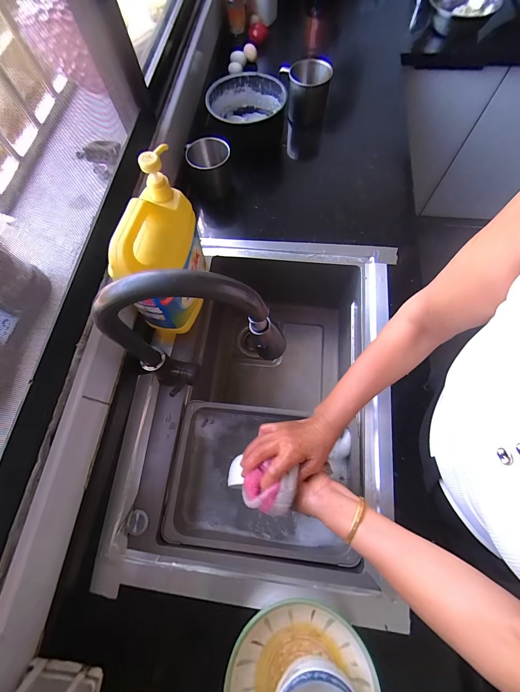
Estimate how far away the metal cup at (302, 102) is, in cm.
88.0
